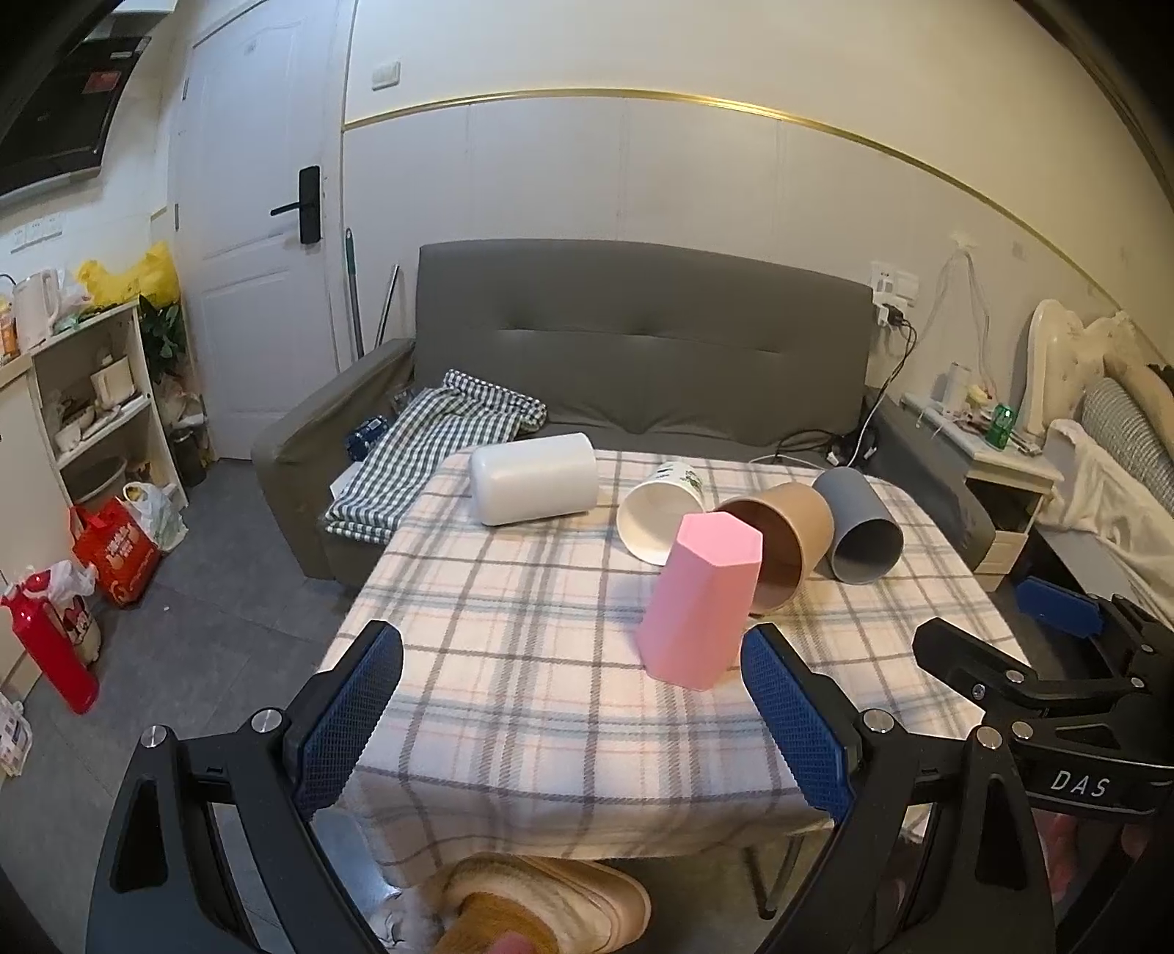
First claim: the pink hexagonal cup located at (698, 599) is not nearer the camera than the white cylinder located at (534, 478). Second claim: the white cylinder located at (534, 478) is not nearer the camera than the pink hexagonal cup located at (698, 599). Which is accurate, the first claim or the second claim? The second claim
If the brown paper cup located at (782, 544) and the white cylinder located at (534, 478) swapped places, would the brown paper cup located at (782, 544) end up farther right in the picture? No
Is the white cylinder located at (534, 478) the wrong answer to 'which is more to the right in this image, the white cylinder located at (534, 478) or the brown paper cup located at (782, 544)?' Yes
